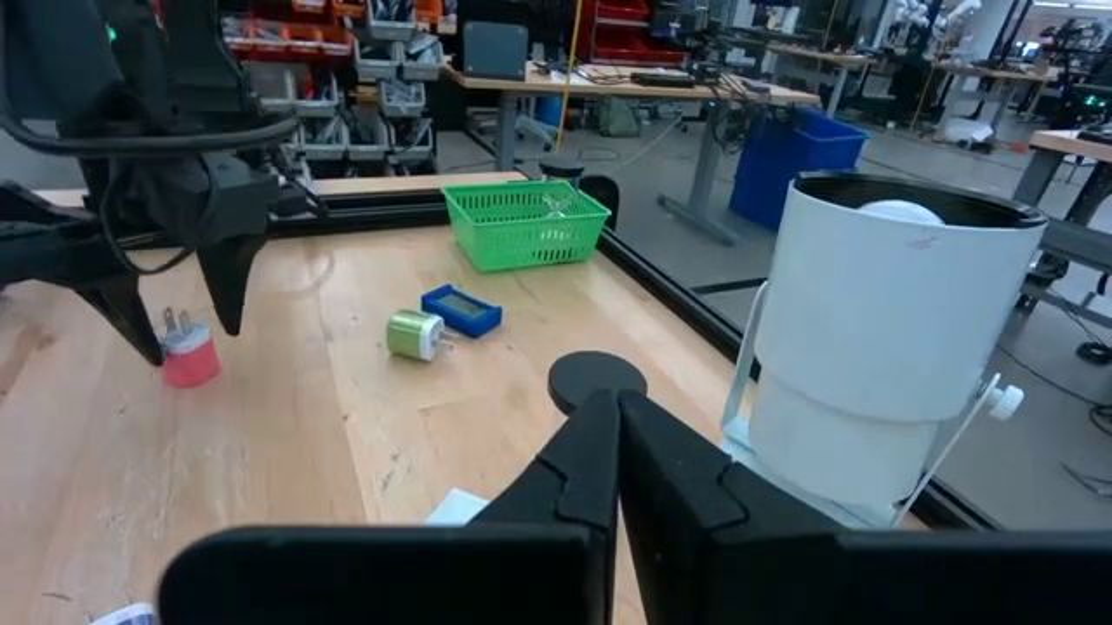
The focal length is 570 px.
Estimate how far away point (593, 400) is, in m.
0.098
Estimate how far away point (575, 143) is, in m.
4.025
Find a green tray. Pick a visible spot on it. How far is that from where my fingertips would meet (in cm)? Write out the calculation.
Where the fingertips would meet: at (614, 411), depth ~ 10.9 cm
Green tray: at (515, 235), depth ~ 54.9 cm
Forward = object depth - fingertip depth = 54.9 - 10.9 = 44.0 cm
Right of the fingertips ~ -5.4 cm
Down from the fingertips ~ -9.6 cm
Straight-line distance = sqrt(forward**2 + right**2 + down**2) = sqrt(44.0**2 + (-5.4)**2 + (-9.6)**2) = 45.4 cm
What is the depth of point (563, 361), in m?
0.273
